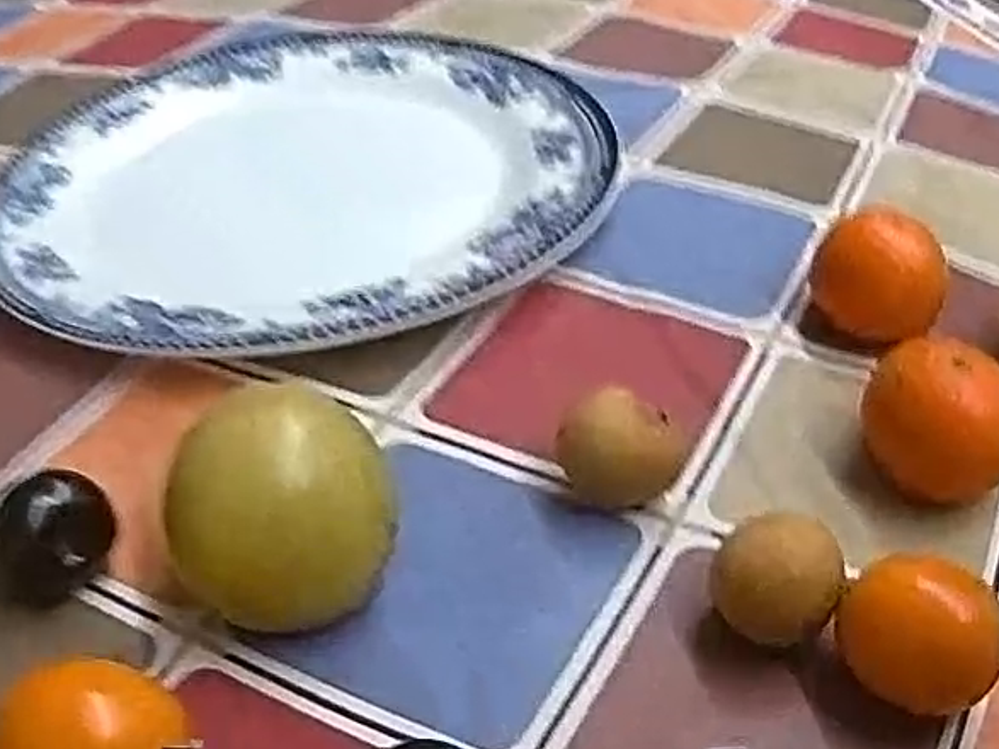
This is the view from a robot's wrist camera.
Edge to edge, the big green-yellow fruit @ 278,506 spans 4.5 centimetres.
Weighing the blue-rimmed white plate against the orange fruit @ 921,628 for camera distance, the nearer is the orange fruit.
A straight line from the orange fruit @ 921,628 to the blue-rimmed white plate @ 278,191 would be 25.4 centimetres long.
